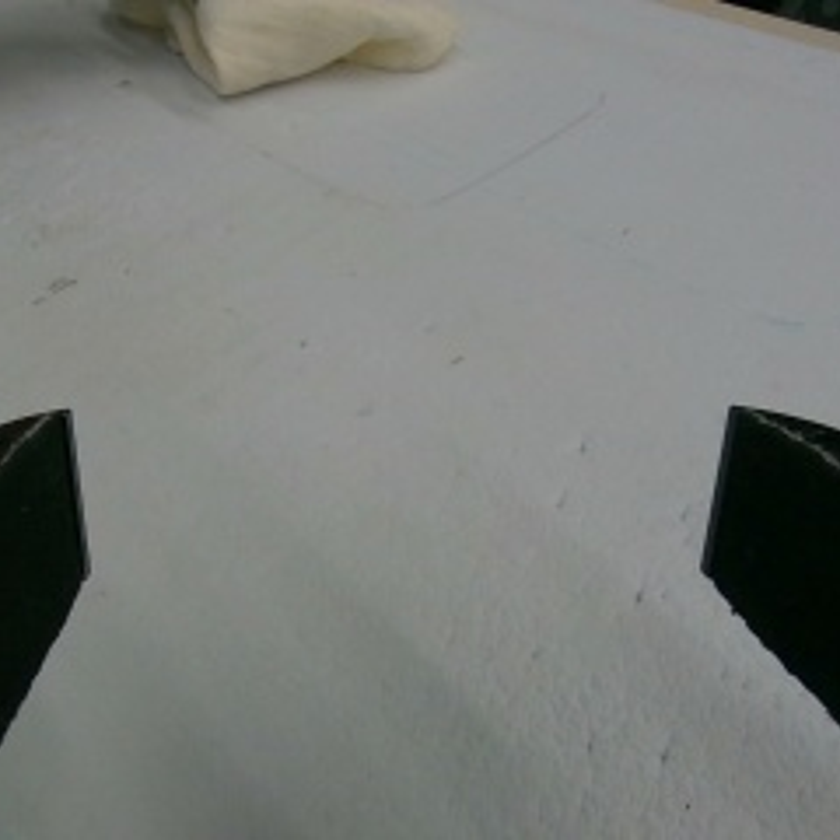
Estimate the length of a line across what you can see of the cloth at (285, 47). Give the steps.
True span ≈ 12.1 cm
Endpoints: (176, 47), (449, 47)
Span in pixels = 449 − 176 = 273 px
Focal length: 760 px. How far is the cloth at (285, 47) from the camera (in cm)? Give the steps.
Depth = focal length × true span / span in pixels = 760 × 12.1 / 273 = 33.7 cm
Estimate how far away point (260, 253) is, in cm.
25.0
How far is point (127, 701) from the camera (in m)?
0.151
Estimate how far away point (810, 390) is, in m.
0.202
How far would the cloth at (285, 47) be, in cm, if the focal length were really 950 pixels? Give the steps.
Depth = focal length × true span / span in pixels = 950 × 12.1 / 273 = 42.1 cm
